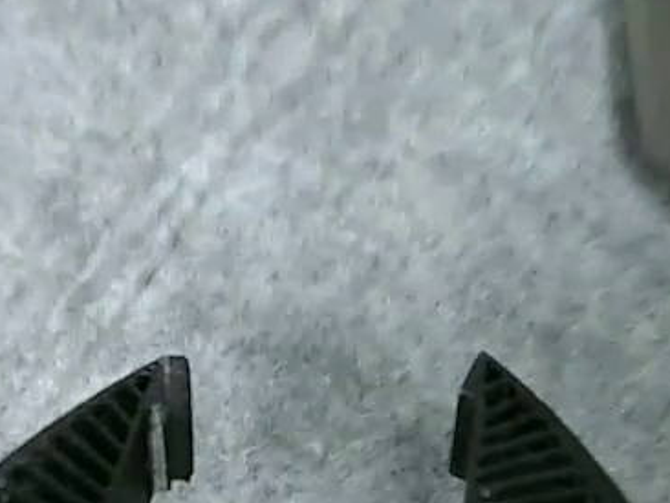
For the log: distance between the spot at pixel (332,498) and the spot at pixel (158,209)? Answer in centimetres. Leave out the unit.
6.4
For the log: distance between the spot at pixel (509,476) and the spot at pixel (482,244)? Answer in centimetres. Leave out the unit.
6.1
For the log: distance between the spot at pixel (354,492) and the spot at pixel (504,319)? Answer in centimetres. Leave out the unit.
4.3
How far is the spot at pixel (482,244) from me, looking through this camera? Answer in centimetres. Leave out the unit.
15.8
